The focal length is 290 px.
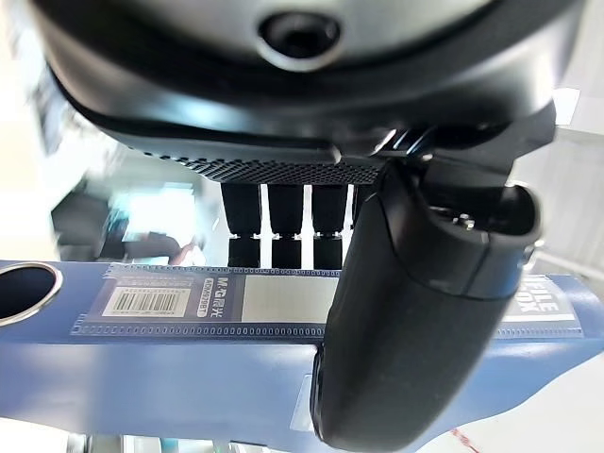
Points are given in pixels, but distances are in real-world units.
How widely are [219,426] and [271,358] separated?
6.1cm

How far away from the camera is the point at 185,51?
0.05 m

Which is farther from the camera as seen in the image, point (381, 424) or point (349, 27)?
point (381, 424)

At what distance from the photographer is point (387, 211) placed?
62mm

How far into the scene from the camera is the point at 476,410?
0.466 ft

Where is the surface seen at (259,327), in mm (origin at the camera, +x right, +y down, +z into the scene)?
(-21, 34, 109)

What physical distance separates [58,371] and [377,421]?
125 mm

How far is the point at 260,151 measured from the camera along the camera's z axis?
0.213ft

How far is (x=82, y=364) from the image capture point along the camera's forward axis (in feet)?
0.37

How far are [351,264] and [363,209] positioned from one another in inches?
0.60

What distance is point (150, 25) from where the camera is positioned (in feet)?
0.15

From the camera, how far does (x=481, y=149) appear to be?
0.06 m

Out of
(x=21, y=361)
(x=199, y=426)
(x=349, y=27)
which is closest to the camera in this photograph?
(x=349, y=27)

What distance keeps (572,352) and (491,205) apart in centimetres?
10.9

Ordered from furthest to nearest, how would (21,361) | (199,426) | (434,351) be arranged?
(199,426) → (21,361) → (434,351)

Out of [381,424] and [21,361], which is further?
[21,361]

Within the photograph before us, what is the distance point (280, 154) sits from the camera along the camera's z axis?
0.215 feet

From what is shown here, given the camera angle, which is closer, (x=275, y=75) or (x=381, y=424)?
(x=275, y=75)

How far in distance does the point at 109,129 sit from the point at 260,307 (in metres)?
0.08

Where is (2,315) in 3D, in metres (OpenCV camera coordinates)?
(-0.120, 0.030, 0.108)

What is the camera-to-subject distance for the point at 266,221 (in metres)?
0.14

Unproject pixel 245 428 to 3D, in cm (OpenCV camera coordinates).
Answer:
(-3.4, 9.2, 13.8)

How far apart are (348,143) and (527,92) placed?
3.3 centimetres
